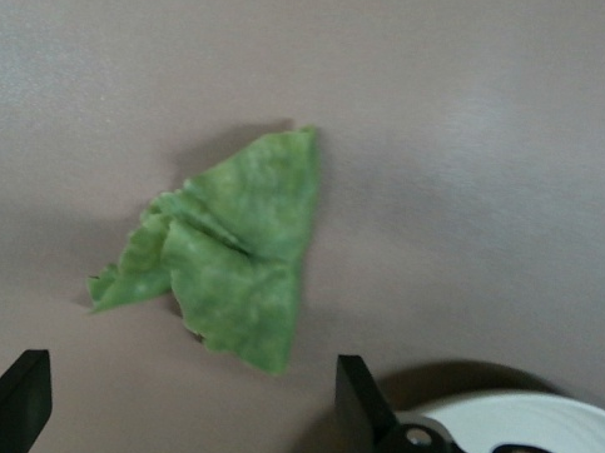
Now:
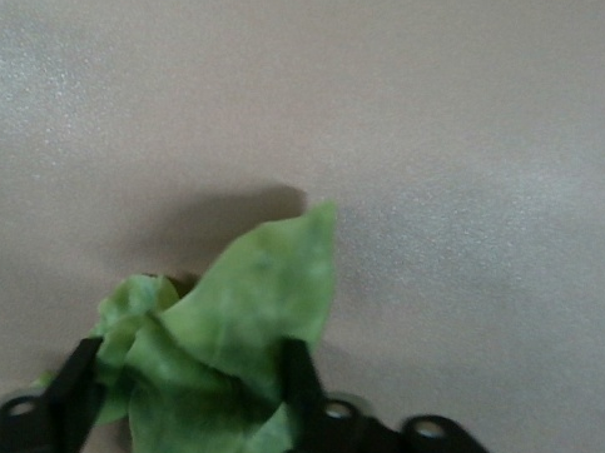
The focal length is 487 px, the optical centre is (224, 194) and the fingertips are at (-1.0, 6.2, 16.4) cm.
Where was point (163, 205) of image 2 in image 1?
[182, 143]
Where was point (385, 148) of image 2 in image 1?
[338, 89]
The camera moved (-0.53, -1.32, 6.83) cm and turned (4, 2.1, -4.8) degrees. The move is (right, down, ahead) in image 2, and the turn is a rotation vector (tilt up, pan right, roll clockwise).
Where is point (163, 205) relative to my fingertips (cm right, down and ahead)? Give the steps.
Match in image 1: (182, 143)
Lens distortion: small
With the camera's turn undone = (182, 143) rotated by (-4, -2.1, 4.8) degrees = (167, 173)
Shift in y = 173 - 205 = -32 px
Pixels from centre = 173 - 194 = -21 px
Depth = (focal length * move down - pixels from centre * move ahead) / shift = (487 * (-1.32) - (-21) * 6.83) / (-32) = (-642.84 - (-143.43)) / (-32) = -499.41 / (-32) = 15.6 cm
Right of the camera = (x - centre x) * depth / focal length = (163 - 224) * 15.6 / 487 = -2.0 cm
Down from the camera = (y - centre y) * depth / focal length = (205 - 194) * 15.6 / 487 = 0.4 cm
Offset = (right, down, depth) - fingertips = (-2.0, 0.4, 15.6) - (-1.0, 6.2, 16.4) = (-1.0, -5.8, -0.8) cm
Between the fingers? no
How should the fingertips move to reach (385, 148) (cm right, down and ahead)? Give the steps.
Match in image 1: (338, 89)
Lens distortion: small
With the camera's turn undone = (338, 89) rotated by (-4, -2.1, 4.8) degrees = (325, 134)
Shift in x = 325 - 385 = -60 px
Pixels from centre = 325 - 224 = 101 px
Depth = (focal length * move right - pixels from centre * move ahead) / shift = (487 * (-0.53) - 101 * 6.83) / (-60) = (-258.11 - 689.83) / (-60) = -947.94 / (-60) = 15.8 cm
Right of the camera = (x - centre x) * depth / focal length = (385 - 224) * 15.8 / 487 = 5.2 cm
Down from the camera = (y - centre y) * depth / focal length = (148 - 194) * 15.8 / 487 = -1.5 cm
Offset = (right, down, depth) - fingertips = (5.2, -1.5, 15.8) - (-1.0, 6.2, 16.4) = (6.2, -7.7, -0.6) cm
Between the fingers? no
